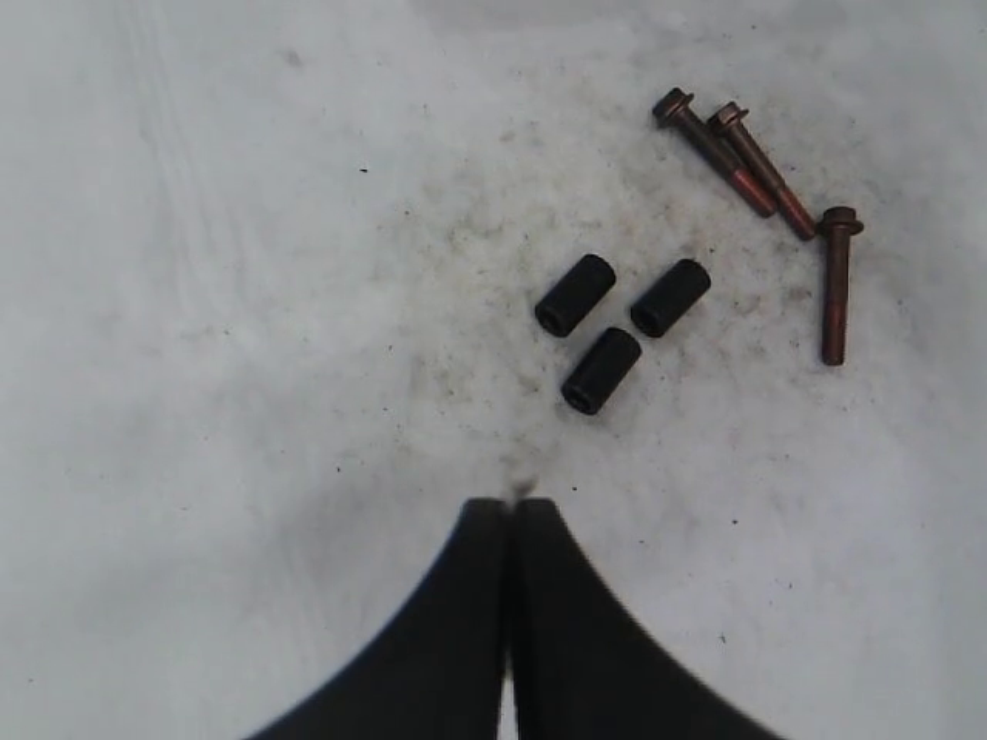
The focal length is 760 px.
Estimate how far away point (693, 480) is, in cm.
31.2
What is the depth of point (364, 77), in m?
0.318
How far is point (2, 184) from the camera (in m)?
0.268
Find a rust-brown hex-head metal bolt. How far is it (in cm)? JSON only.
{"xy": [838, 227], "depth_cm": 35.1}
